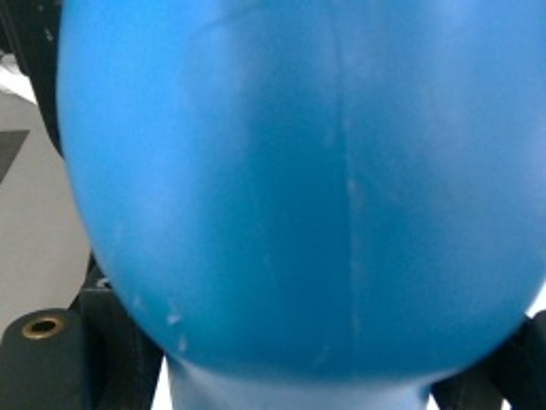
Question: Which is further into the scene, pixel 260,287 or pixel 515,368?
Answer: Pixel 515,368 is farther.

Question: Answer this for the image: pixel 457,92 closer to the camera than pixel 86,330?
Answer: Yes.

Question: Let me know the depth of pixel 402,389.
Answer: Approximately 64 mm.

Question: Is the camera more than 20 mm away from pixel 236,107?
Answer: Yes.

Question: Quick one: depth of pixel 474,389?
Answer: Approximately 80 mm.

